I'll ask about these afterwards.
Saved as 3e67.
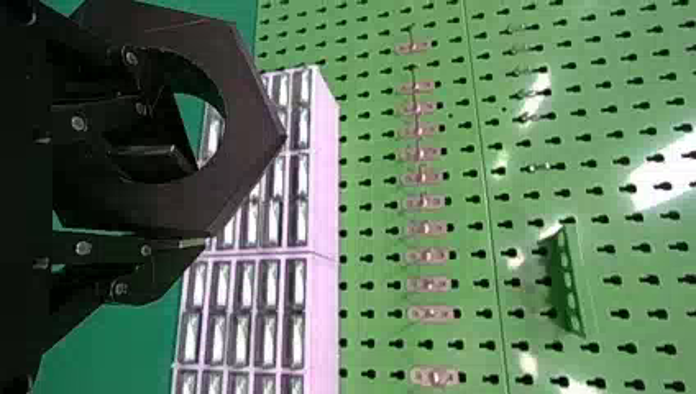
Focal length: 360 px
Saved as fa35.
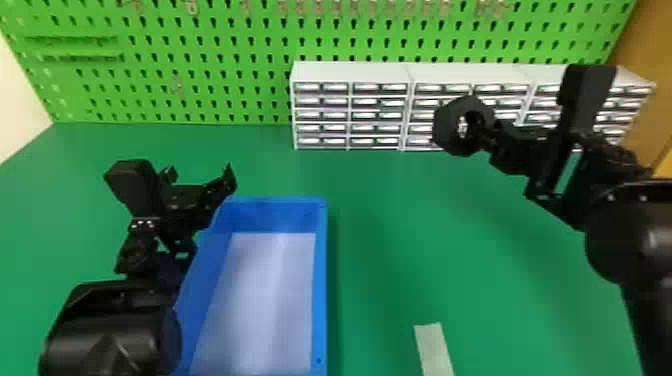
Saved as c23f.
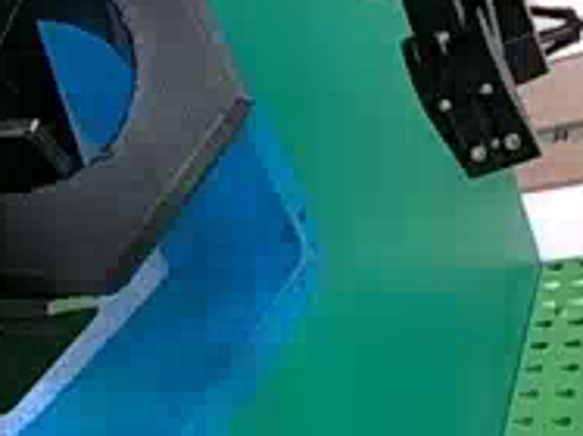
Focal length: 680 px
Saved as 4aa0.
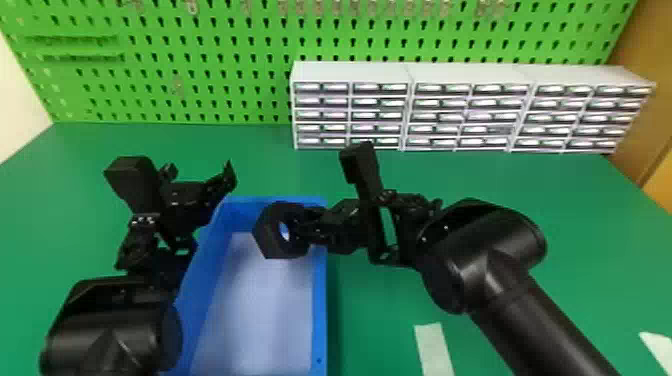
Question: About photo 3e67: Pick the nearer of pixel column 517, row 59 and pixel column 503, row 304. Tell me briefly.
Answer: Pixel column 503, row 304 is nearer.

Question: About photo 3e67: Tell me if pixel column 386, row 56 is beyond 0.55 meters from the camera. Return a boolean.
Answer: True

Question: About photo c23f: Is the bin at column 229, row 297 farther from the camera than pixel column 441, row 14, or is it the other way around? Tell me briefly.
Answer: The bin at column 229, row 297 is deeper.

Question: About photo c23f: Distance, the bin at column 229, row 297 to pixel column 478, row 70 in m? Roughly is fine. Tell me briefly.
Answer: Roughly 0.17 meters.

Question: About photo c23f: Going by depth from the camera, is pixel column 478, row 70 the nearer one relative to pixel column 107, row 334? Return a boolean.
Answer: True

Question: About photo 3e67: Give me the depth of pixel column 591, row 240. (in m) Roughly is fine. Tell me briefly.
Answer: 0.57 meters, roughly.

